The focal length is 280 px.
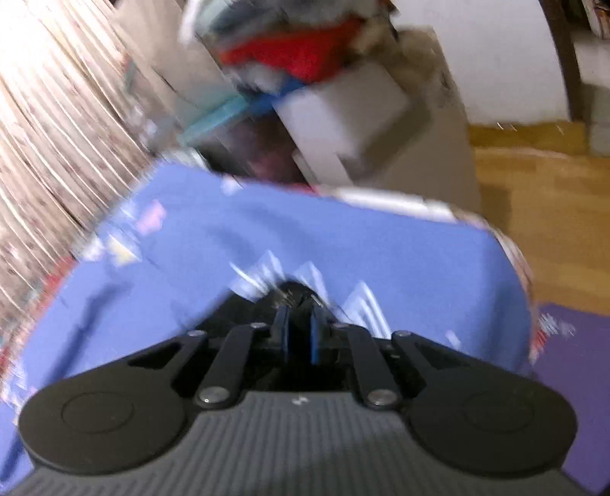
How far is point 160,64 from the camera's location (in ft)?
1.553

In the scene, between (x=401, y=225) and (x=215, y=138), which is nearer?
(x=401, y=225)

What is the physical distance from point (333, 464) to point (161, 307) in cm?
41.6

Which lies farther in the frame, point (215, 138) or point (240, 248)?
point (215, 138)

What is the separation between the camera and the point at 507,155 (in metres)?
0.966

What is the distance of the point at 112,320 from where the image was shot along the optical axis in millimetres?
475

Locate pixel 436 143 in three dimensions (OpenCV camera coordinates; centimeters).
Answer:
(25.5, -20.2, 48.5)

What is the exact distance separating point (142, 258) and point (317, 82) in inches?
20.64

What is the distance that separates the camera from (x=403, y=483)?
3.3 cm

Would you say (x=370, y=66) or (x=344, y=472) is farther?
(x=370, y=66)

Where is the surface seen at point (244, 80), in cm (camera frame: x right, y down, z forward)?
(-9.8, -27.4, 40.1)

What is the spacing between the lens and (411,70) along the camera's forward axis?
14.91 inches

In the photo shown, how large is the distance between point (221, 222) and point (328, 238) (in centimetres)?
23.9

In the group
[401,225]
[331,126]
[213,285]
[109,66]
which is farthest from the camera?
[109,66]

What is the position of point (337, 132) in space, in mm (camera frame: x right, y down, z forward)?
(47, -163, 379)

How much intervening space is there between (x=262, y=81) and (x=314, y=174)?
0.648ft

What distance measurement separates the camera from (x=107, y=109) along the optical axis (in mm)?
1009

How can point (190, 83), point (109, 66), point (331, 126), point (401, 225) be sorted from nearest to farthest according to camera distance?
point (401, 225) < point (331, 126) < point (190, 83) < point (109, 66)

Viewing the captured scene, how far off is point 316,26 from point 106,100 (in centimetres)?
128.8

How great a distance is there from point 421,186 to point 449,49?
86.3 centimetres

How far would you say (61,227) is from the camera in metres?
1.025

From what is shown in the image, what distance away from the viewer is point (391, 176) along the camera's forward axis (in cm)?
44.3

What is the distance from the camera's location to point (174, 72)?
47.8 centimetres
